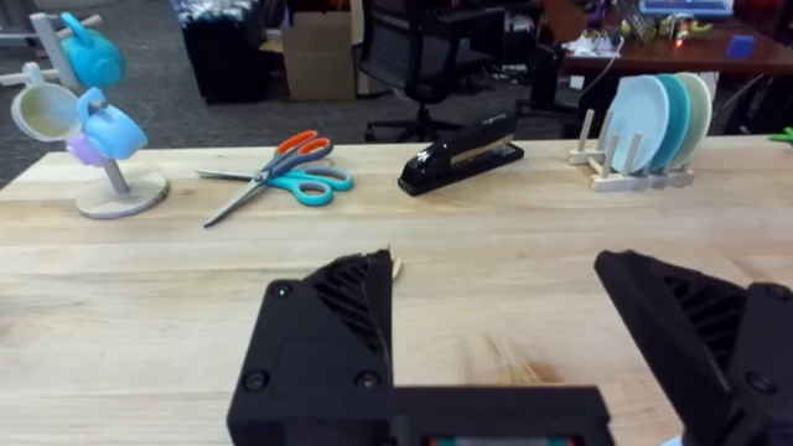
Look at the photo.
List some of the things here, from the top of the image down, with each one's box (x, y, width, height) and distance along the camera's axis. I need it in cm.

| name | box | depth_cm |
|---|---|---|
| black office chair | [361, 0, 131, 141] | 193.2 |
| cardboard box | [283, 11, 73, 89] | 277.6 |
| blue mug | [61, 12, 63, 75] | 47.3 |
| wooden mug tree | [0, 12, 169, 207] | 53.8 |
| cream mug | [11, 62, 70, 80] | 45.2 |
| cream plate | [670, 73, 42, 95] | 50.5 |
| light blue plate | [651, 74, 39, 97] | 49.8 |
| light blue plate | [606, 76, 63, 96] | 52.3 |
| blue mug | [77, 88, 70, 72] | 46.6 |
| black stapler | [399, 113, 125, 83] | 57.1 |
| scissors | [197, 130, 154, 98] | 59.1 |
| purple mug | [66, 131, 38, 36] | 48.1 |
| scissors | [198, 166, 155, 41] | 55.5 |

